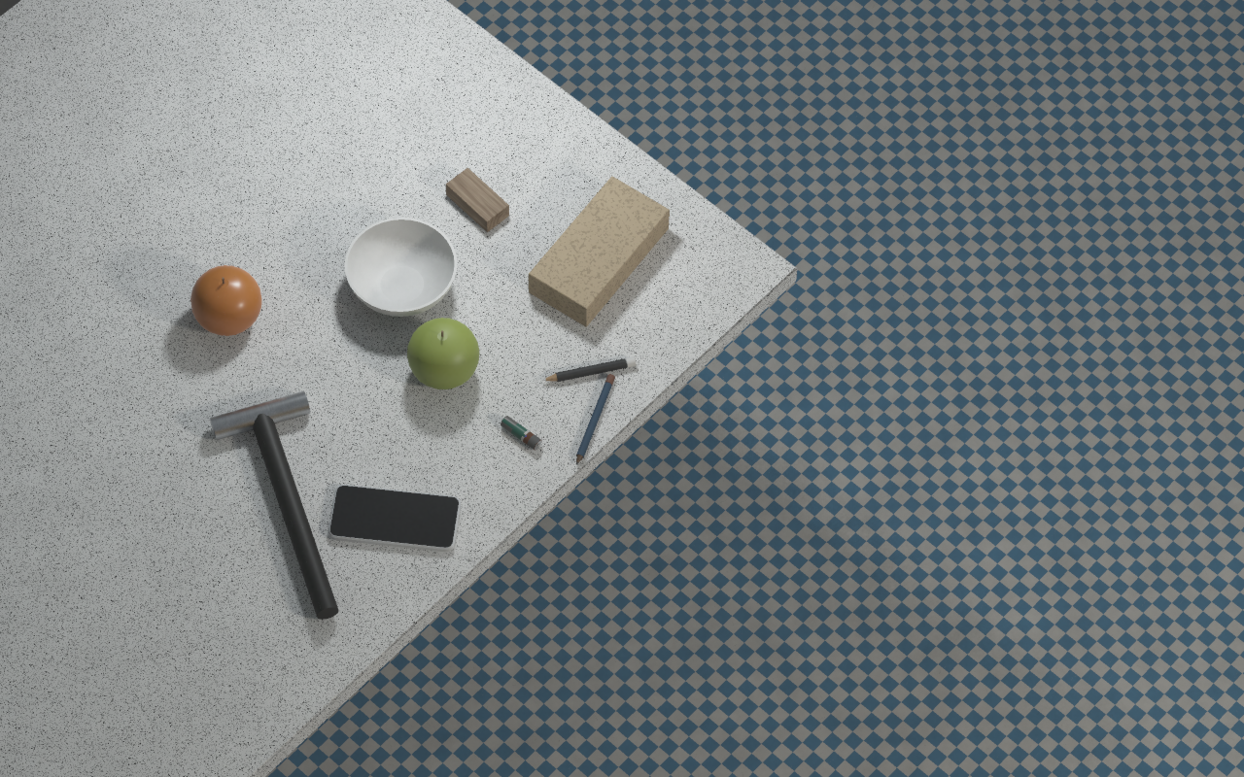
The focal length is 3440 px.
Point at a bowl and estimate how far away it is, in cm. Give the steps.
Location: (400, 266)
Edge pixels: (345, 267), (456, 267)
Apparent size = 456 - 345 = 111 px
Physical size ≈ 12.7 cm
Distance = focal length · physical size / apparent size = 3440 · 12.7 / 111 = 393.6 cm
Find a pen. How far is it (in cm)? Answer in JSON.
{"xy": [595, 418], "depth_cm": 388.5}
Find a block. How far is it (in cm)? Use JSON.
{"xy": [477, 199], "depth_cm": 401.7}
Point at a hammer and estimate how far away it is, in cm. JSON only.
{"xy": [284, 486], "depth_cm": 381.4}
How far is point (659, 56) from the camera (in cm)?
497.4
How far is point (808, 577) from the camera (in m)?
4.54
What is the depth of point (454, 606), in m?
4.51
